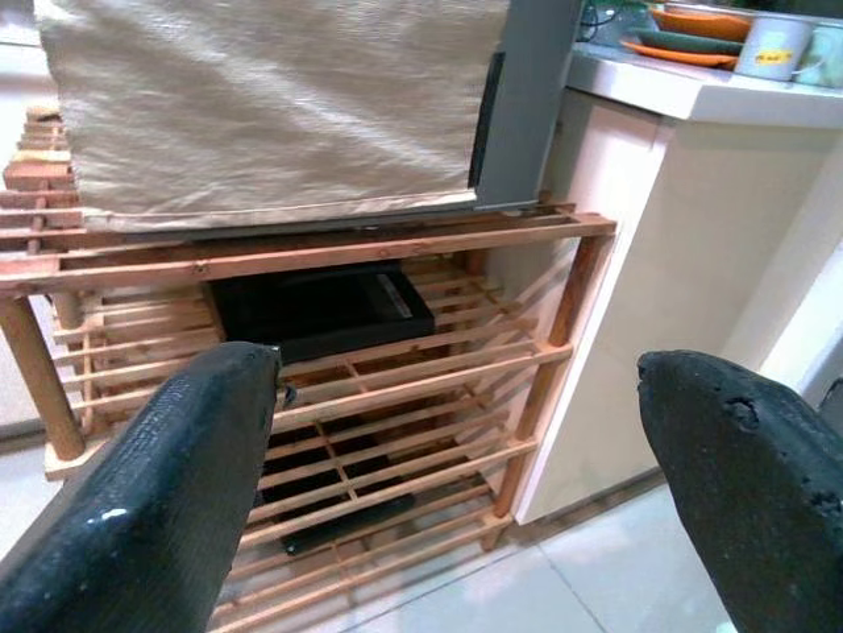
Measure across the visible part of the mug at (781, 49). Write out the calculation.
Real size ~ 7.7 cm
Edges: (749, 37), (800, 57)
Apparent size = sqrt((800 - 749)**2 + (57 - 37)**2) = 55 px
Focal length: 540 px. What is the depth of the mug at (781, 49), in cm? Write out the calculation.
Distance from the camera = focal length * real size / apparent size = 540 * 7.7 / 55 = 75.6 cm
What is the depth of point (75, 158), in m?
0.38
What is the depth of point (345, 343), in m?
0.64
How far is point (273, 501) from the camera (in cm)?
80.1
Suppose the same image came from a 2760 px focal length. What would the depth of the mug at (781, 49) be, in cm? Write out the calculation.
Distance from the camera = focal length * real size / apparent size = 2760 * 7.7 / 55 = 386.4 cm
